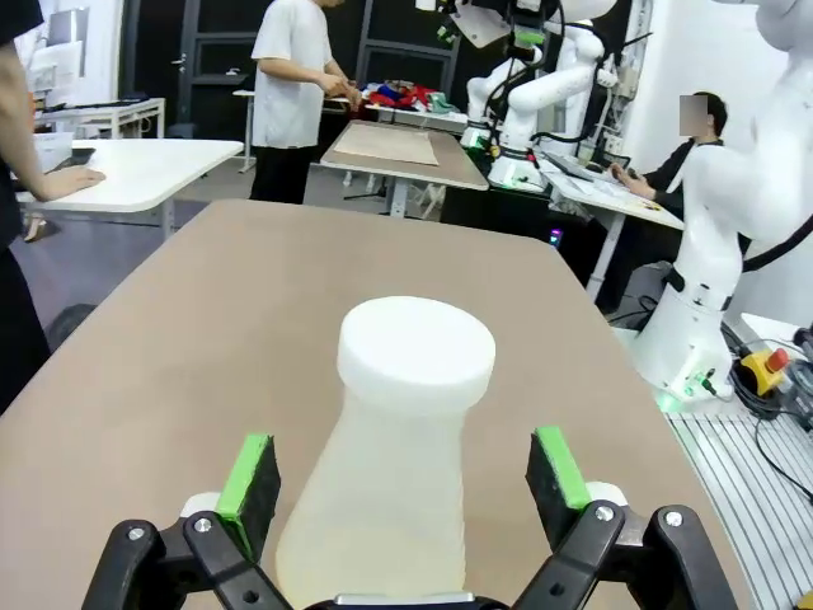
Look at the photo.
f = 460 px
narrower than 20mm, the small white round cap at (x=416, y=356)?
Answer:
No
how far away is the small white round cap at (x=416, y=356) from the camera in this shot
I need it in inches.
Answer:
5
